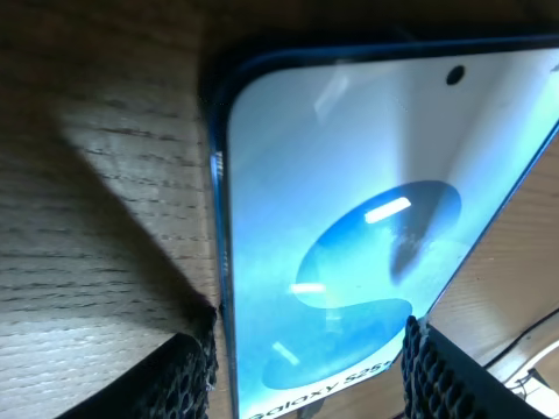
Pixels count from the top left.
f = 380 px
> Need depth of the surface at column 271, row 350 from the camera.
~10.2 centimetres
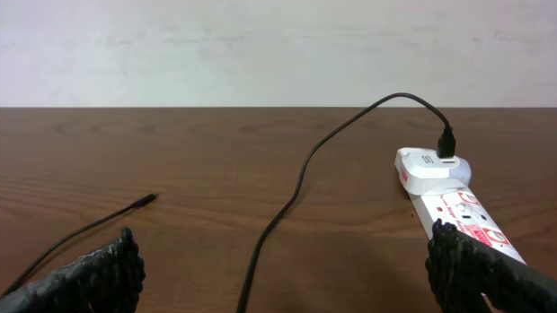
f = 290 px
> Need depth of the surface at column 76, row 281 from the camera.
~7.1 centimetres
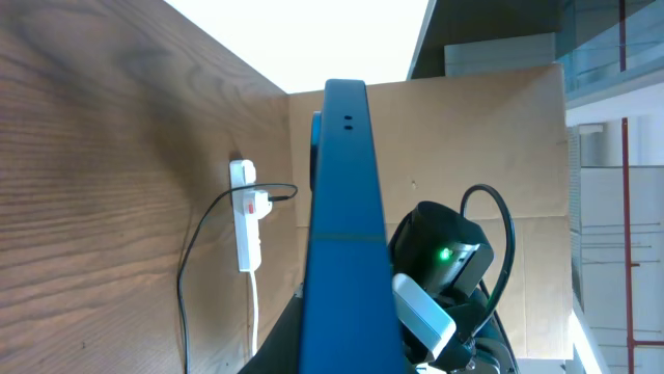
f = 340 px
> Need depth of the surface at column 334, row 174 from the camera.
~8.4 centimetres
